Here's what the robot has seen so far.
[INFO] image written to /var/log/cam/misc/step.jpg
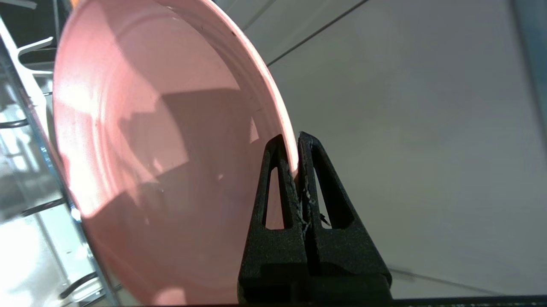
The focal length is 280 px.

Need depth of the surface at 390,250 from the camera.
37.1 cm.
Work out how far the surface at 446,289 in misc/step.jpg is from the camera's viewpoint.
32.8 cm.
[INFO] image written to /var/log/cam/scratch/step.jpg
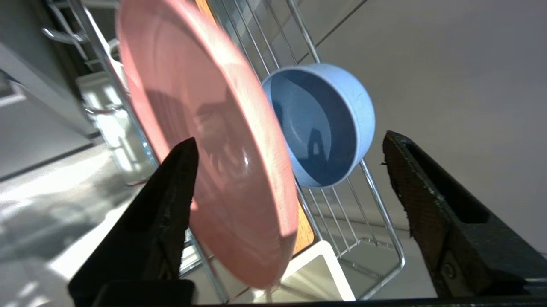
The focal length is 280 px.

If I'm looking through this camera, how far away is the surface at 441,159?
33.2 cm.
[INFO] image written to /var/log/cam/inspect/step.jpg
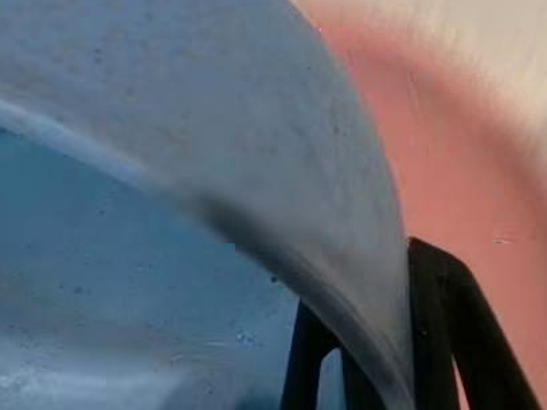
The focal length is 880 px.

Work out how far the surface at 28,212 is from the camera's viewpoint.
16.8 cm.
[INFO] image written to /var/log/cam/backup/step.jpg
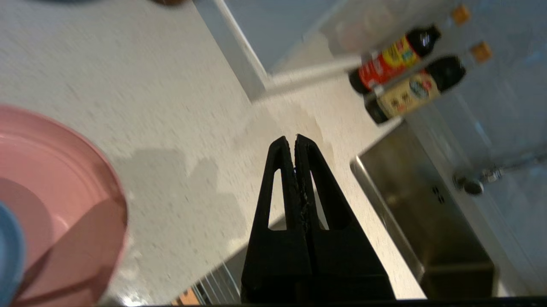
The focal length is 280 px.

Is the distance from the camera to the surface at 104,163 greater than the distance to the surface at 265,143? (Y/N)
N.
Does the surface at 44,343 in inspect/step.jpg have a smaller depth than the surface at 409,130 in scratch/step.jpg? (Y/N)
Y.
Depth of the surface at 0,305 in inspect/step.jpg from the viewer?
17.5 cm.
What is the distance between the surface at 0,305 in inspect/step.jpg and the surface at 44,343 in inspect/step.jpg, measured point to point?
1.1 cm.
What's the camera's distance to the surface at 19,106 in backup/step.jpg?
25.2 cm.
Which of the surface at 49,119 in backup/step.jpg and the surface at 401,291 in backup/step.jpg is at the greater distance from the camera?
The surface at 401,291 in backup/step.jpg.
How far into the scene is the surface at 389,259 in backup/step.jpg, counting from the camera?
42.0 cm.
